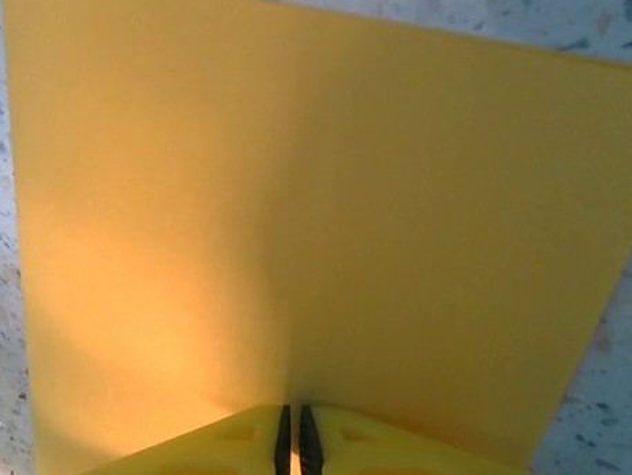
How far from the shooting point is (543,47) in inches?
2.36

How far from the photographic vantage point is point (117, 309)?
0.334 feet

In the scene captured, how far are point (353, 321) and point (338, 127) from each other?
0.094 feet

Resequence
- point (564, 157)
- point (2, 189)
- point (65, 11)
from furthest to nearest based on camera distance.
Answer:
point (2, 189)
point (65, 11)
point (564, 157)

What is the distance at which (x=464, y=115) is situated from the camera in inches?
2.57

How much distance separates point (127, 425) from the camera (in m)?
0.11

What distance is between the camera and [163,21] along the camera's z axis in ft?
0.25

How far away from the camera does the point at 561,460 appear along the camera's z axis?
76 millimetres

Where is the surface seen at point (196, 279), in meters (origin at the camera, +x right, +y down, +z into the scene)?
(-0.020, 0.007, 0.091)

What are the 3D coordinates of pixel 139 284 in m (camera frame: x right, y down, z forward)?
(-0.032, 0.008, 0.097)

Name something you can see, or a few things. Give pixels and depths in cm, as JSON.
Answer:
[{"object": "sheet", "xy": [329, 196], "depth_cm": 7.6}]

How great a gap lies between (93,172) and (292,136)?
39 mm

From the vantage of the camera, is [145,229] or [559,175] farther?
[145,229]

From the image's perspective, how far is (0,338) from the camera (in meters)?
0.12

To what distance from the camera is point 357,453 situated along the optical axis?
0.07m

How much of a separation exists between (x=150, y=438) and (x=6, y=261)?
49mm

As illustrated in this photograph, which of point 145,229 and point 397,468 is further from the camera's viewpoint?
point 145,229

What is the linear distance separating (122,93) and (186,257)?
28mm
